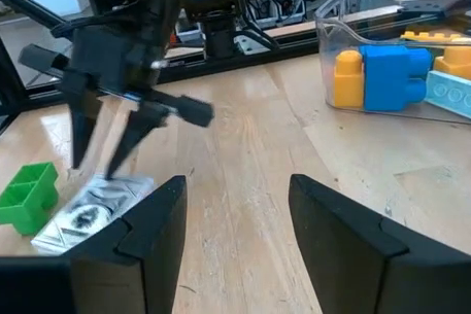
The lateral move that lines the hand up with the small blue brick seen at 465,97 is 24 centimetres right.
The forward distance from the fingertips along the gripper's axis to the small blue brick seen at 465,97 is 21 centimetres.
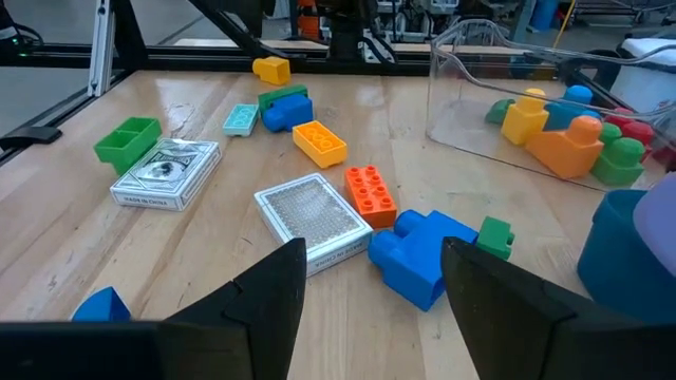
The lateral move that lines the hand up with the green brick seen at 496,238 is 10 centimetres right.
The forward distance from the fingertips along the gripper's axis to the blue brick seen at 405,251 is 11 centimetres.
